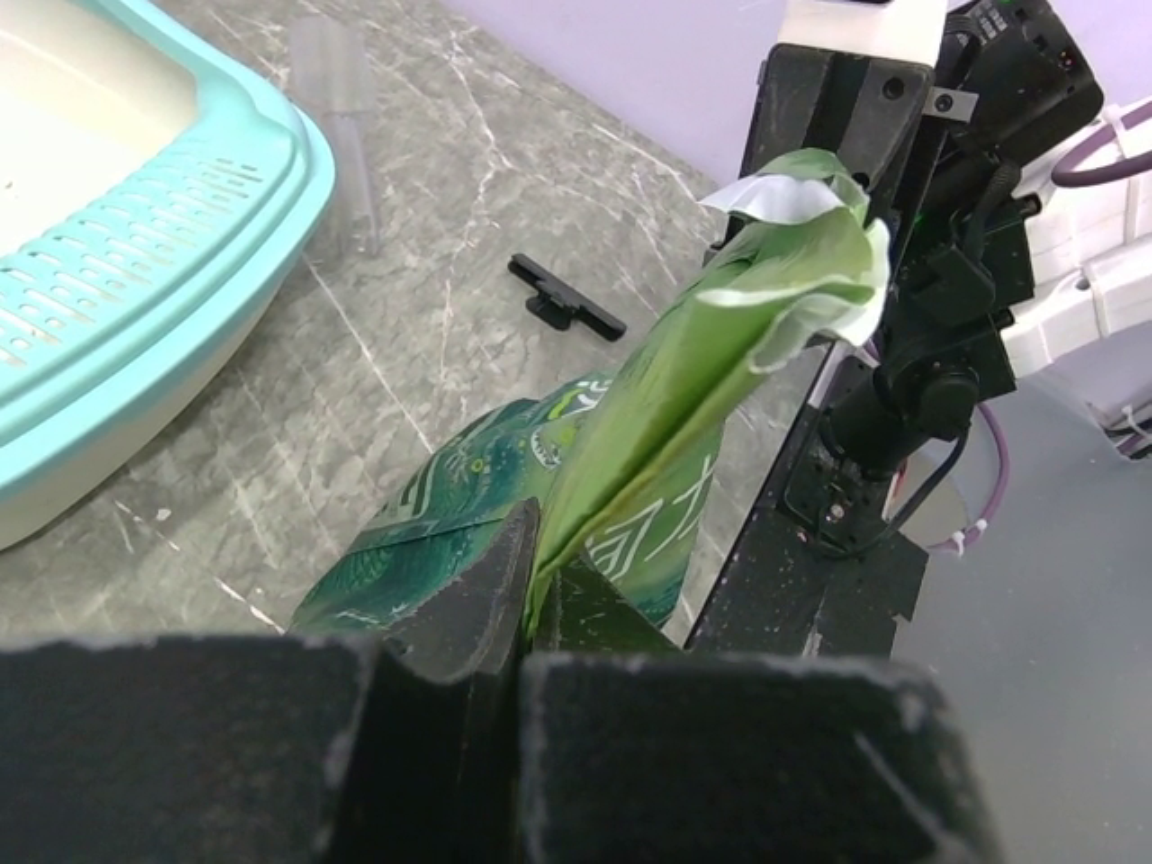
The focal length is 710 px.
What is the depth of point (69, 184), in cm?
43.0
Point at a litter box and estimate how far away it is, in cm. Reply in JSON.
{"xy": [166, 184], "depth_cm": 32.9}
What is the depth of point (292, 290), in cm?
44.9
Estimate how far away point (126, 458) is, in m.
0.332
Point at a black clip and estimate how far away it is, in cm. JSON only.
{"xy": [558, 301], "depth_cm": 51.0}
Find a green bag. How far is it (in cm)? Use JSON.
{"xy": [618, 450], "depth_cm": 10.2}
